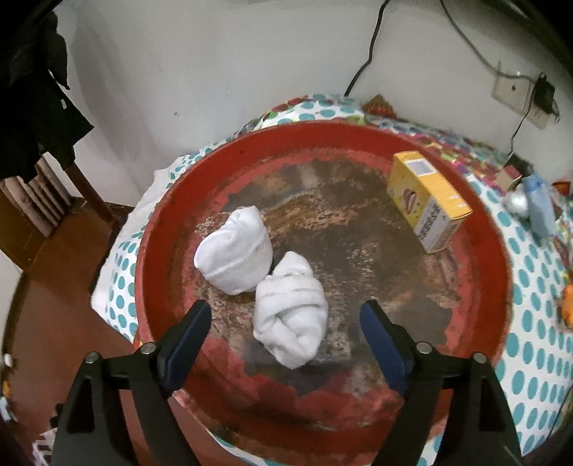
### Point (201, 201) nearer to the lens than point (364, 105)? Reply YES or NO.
YES

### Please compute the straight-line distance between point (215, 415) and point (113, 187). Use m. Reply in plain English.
Somewhere around 1.274 m.

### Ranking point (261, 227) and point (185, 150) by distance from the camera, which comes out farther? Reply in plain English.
Point (185, 150) lies farther out.

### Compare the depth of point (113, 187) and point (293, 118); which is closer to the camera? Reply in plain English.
The nearer one is point (293, 118).

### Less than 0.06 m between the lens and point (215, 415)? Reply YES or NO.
NO

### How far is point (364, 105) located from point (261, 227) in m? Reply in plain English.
~0.349 m

